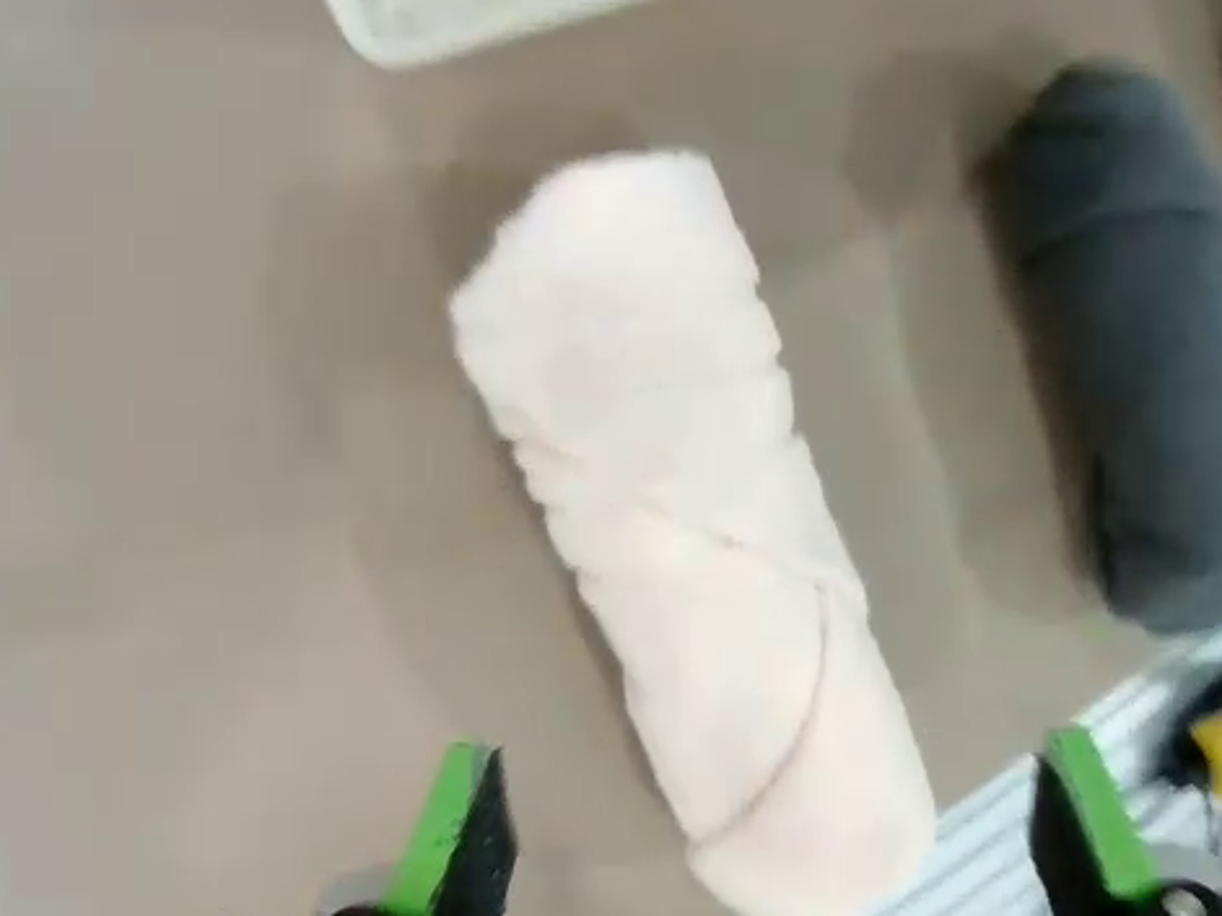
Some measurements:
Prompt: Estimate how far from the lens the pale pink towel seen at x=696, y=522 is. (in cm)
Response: 22.1 cm from the camera.

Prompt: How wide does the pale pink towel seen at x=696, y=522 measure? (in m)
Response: 0.068 m

